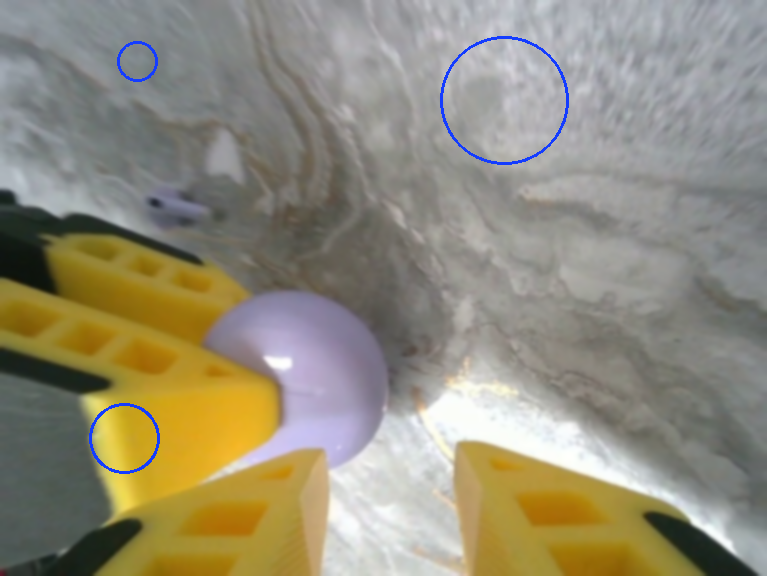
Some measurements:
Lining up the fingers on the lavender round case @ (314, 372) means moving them 2 centimetres to the left and 1 centimetre up.
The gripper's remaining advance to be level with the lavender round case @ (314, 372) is 2 centimetres.
